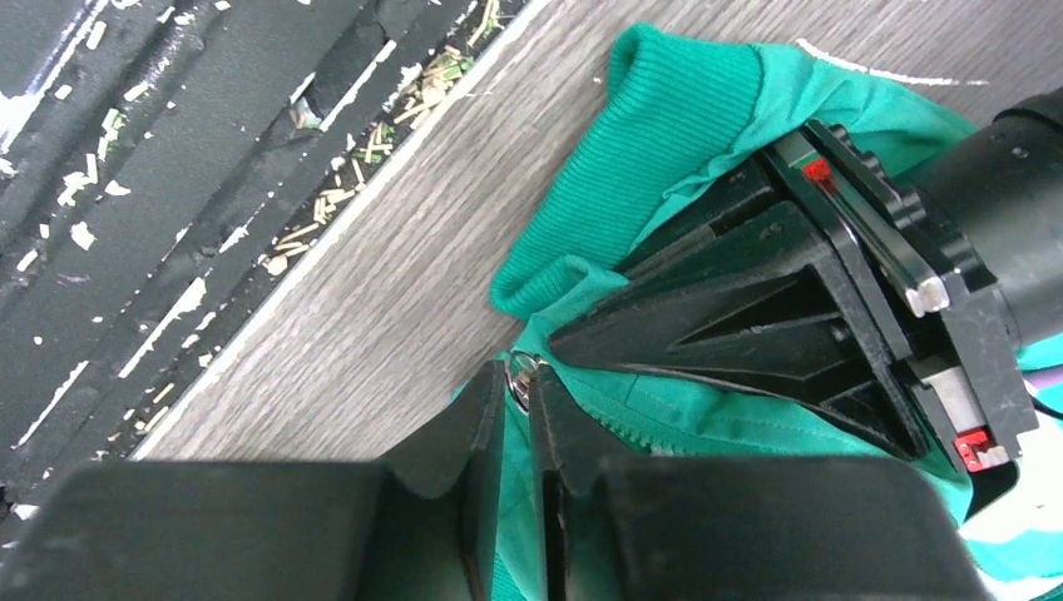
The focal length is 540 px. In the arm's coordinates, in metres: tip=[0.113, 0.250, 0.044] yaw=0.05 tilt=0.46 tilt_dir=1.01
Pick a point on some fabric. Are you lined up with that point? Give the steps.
Fabric: pixel (706, 99)
Going straight down, the gripper lands at: (485, 312)
Gap right in the picture ≈ 0.056 m
Gap up in the picture ≈ 0.067 m
Picture right, in the arm's axes = (cos(yaw), sin(yaw)) = (cos(0.05), sin(0.05)) = (0.999, 0.050)
Picture up, in the arm's axes = (-sin(yaw), cos(yaw)) = (-0.050, 0.999)
Move = gap right × picture right + gap up × picture up = 0.056 × (0.999, 0.050) + 0.067 × (-0.050, 0.999) = (0.053, 0.070) m
Target = tip + move = (0.113, 0.250) + (0.053, 0.070) = (0.166, 0.320) m
Distance to move = √(0.053² + 0.070²) = 0.088 m
Lined up (within 0.02 m)? 0.088 ≥ 0.02, so no
